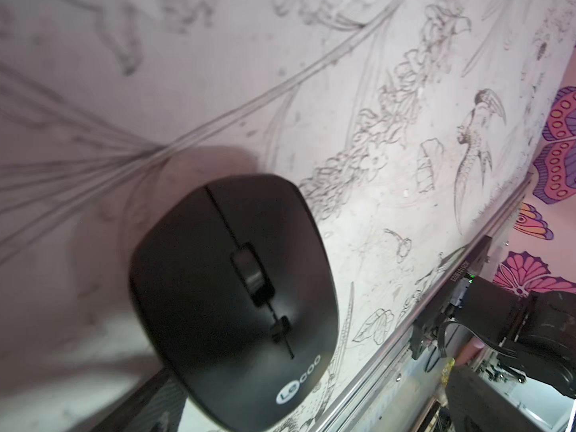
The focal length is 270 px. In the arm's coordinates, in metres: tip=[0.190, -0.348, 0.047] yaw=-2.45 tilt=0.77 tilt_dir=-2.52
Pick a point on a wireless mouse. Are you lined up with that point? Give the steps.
Wireless mouse: pixel (234, 303)
Where the gripper would land if lowered vertically: (261, 319)
Offset right in the picture ≈ -0.020 m
Offset up in the picture ≈ 0.040 m
Picture right, in the arm's axes = (cos(yaw), sin(yaw)) = (cos(-2.45), sin(-2.45)) = (-0.770, -0.638)
Picture up, in the arm's axes = (-sin(yaw), cos(yaw)) = (0.638, -0.770)
Move = offset right * picture right + offset up * picture up = -0.020 * (-0.770, -0.638) + 0.040 * (0.638, -0.770) = (0.041, -0.018) m
New position = tip + move = (0.190, -0.348) + (0.041, -0.018) = (0.231, -0.366) m
Length of the move = sqrt(0.041^2 + (-0.018)^2) = 0.045 m
Lined up (within 0.02 m)? 0.045 >= 0.02, so no
